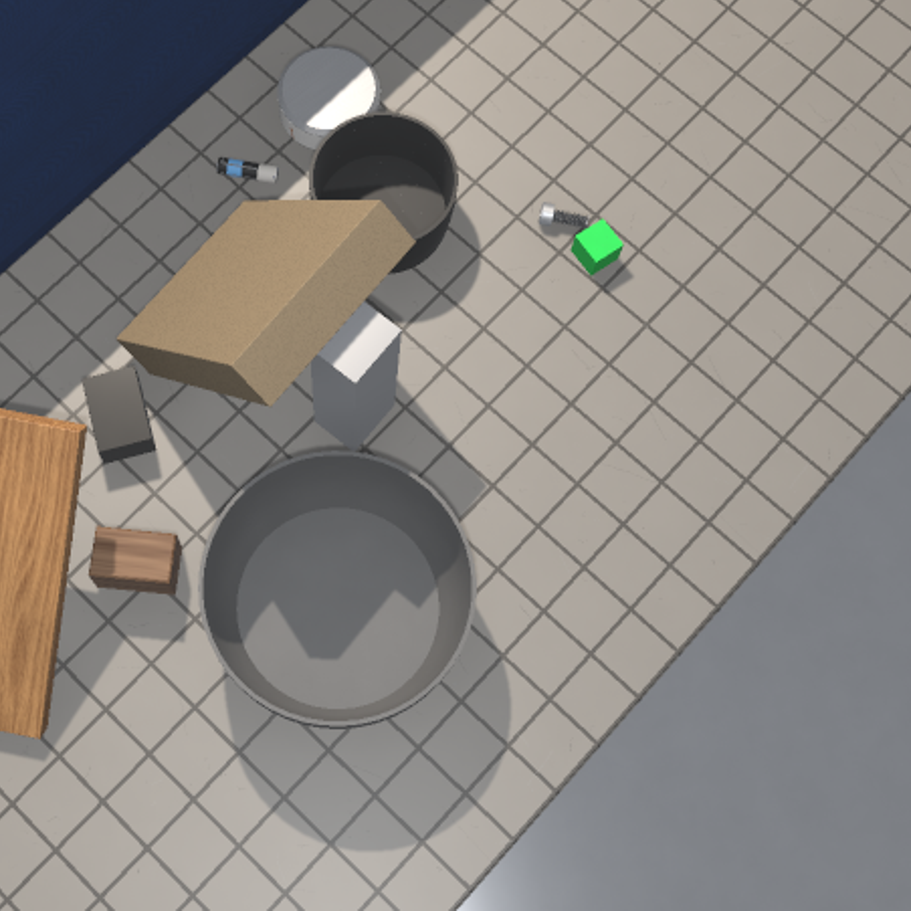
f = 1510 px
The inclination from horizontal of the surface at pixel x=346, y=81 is 0 deg.
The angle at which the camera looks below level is 73 deg.
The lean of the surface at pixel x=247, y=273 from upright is 38 deg.
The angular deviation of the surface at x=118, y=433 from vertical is 89 deg.
